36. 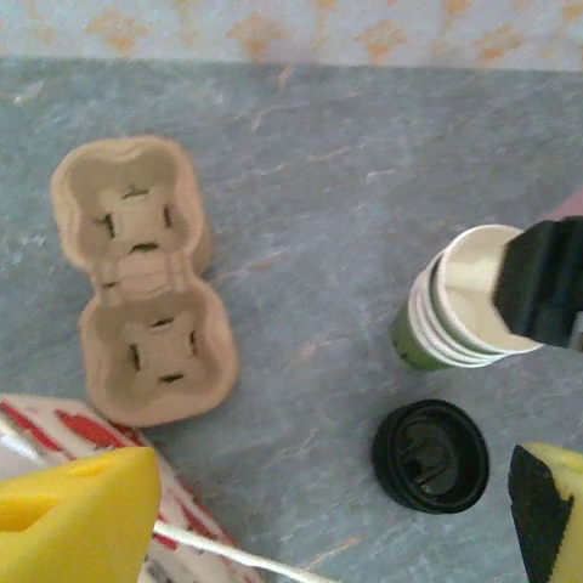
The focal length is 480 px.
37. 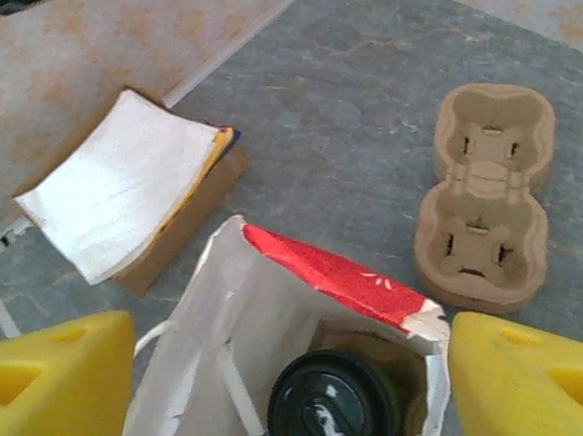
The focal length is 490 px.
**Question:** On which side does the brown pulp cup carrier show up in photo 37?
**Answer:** Right

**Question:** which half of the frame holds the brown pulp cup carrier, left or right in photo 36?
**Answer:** Left

